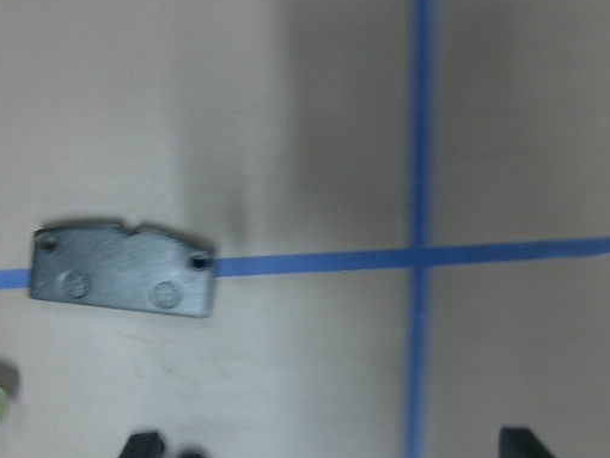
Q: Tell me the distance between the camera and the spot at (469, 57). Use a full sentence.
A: As far as I can tell, the spot at (469, 57) is 27.3 cm from the camera.
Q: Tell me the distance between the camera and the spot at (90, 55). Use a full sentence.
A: As far as I can tell, the spot at (90, 55) is 26.1 cm from the camera.
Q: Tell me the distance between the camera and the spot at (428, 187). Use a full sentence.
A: As far as I can tell, the spot at (428, 187) is 28.3 cm from the camera.
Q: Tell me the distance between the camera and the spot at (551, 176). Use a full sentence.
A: As far as I can tell, the spot at (551, 176) is 28.6 cm from the camera.
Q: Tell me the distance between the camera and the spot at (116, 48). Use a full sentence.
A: As far as I can tell, the spot at (116, 48) is 26.1 cm from the camera.
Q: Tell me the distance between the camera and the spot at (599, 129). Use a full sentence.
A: As far as I can tell, the spot at (599, 129) is 28.4 cm from the camera.
